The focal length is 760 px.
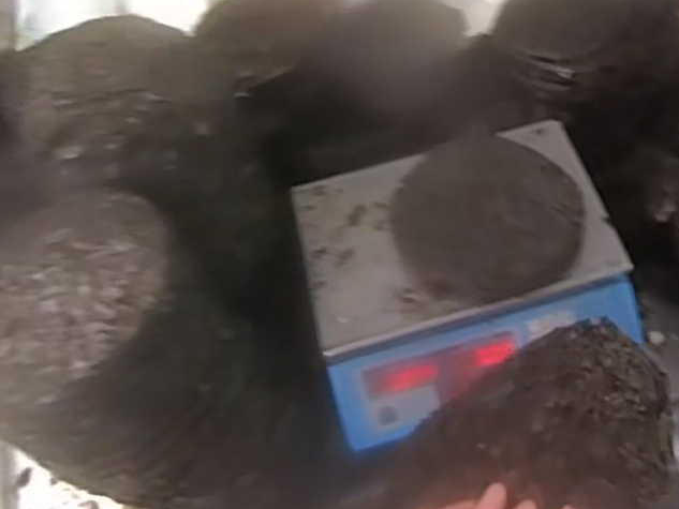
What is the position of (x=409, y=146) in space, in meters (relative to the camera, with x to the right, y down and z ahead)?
(0.103, -0.150, 1.033)

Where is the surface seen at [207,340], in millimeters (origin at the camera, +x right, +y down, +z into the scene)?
(-108, 74, 707)

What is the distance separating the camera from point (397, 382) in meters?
0.802

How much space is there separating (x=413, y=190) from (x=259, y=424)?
29.4 cm

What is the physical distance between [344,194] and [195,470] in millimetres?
337

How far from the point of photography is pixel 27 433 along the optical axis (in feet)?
2.134

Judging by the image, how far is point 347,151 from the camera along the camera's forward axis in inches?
40.63

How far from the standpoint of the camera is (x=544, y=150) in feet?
2.731

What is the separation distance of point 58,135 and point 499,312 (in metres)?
0.444

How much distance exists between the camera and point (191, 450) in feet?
2.430

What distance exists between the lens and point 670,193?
0.887 meters

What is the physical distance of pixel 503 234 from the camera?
2.588 feet

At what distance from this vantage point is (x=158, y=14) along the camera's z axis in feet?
4.511

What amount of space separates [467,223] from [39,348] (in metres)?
0.412

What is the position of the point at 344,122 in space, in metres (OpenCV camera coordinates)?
(0.015, -0.178, 1.024)

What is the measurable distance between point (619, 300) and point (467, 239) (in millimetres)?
176

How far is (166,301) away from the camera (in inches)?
25.49
